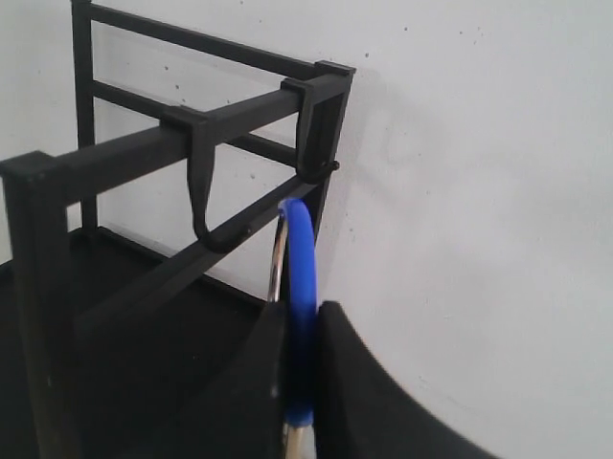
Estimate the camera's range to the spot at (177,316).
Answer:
36.7cm.
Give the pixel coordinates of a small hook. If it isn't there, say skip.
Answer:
(321,171)
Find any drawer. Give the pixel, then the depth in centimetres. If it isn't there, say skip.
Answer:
skip
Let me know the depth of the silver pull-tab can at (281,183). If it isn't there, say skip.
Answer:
skip
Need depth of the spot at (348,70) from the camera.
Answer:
28.1cm.
